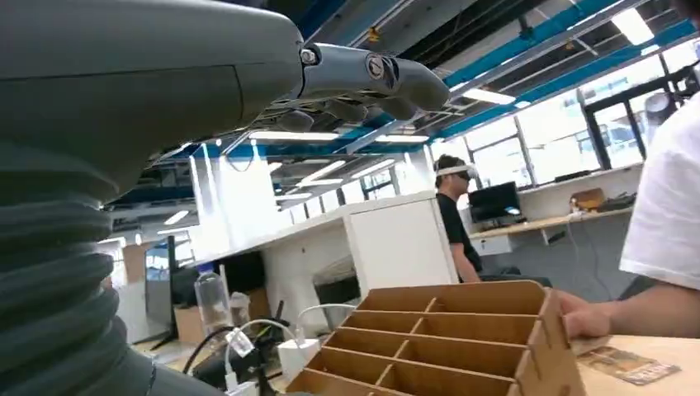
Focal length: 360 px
Work out which of pixel [628, 261] and pixel [468, 276] is closer to the camera.
pixel [628, 261]
Kindly provide the distance between pixel [234, 377] and pixel [644, 206]. In cm, please.
65.5
need distance pixel [352, 223] to pixel [468, 276]
In cm, please.
129.8
When you look at this photo, can you tell me which of the two, pixel [234, 377] or pixel [352, 223], is positioned farther away from the camera that took it?
pixel [352, 223]
